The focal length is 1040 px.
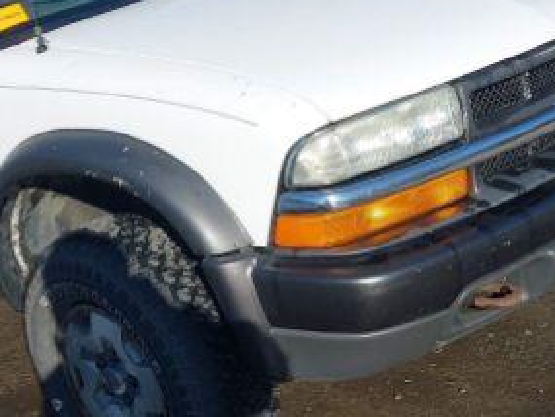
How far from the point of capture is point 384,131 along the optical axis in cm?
265

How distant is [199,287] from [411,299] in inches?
22.1

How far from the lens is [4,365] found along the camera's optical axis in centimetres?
448

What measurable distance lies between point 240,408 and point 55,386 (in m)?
0.73

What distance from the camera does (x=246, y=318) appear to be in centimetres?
266

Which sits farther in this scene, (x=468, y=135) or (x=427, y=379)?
(x=427, y=379)

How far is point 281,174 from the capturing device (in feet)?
8.44

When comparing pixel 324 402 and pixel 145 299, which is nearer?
pixel 145 299

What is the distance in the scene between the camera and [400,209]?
267 cm

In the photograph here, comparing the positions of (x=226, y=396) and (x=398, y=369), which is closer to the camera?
(x=226, y=396)

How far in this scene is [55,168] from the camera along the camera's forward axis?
2.96m

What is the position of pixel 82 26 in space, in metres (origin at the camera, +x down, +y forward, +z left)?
(-0.58, 3.27, 0.62)

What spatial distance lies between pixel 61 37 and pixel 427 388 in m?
1.78

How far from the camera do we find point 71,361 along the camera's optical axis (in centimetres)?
321

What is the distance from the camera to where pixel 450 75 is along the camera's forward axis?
2.75 m

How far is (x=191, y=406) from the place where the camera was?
2.82 metres

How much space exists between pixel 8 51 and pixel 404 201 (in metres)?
1.39

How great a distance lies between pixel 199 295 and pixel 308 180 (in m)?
0.46

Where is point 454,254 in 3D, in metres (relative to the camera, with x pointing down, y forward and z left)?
(0.11, 2.64, -0.43)

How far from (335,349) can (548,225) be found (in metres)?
0.67

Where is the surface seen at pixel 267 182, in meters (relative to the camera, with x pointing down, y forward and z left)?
(-0.06, 2.59, 0.03)
